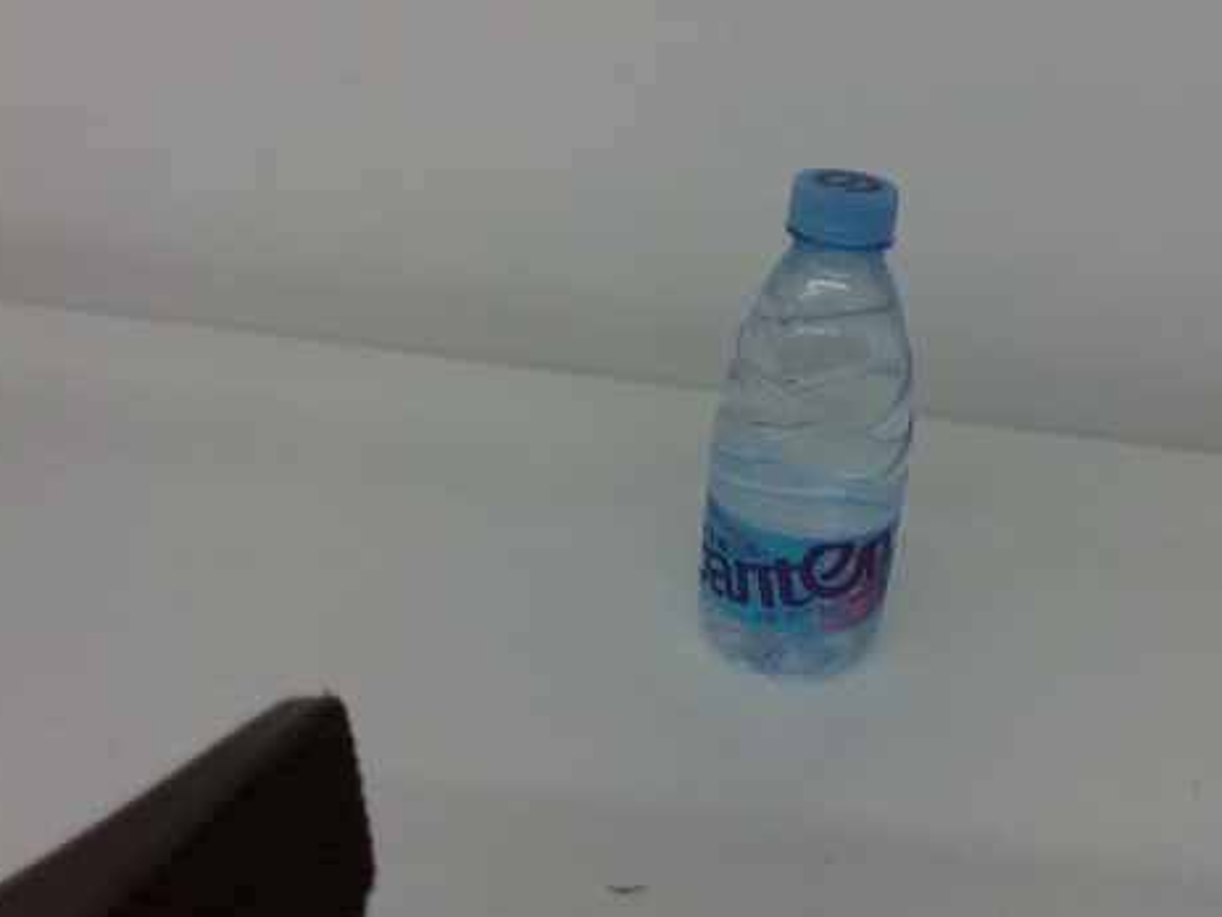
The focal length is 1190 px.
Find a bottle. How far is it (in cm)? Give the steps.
Pixel: (815, 412)
Edge pixels: (783, 679), (843, 171)
Size in pixels = √((843 - 783)² + (679 - 171)²) = 512 px
Physical size ≈ 16.0 cm
Depth = focal length × physical size / size in pixels = 1190 × 16.0 / 512 = 37.2 cm
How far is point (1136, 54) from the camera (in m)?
0.572
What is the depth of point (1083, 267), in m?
0.628
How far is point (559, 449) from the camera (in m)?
0.533
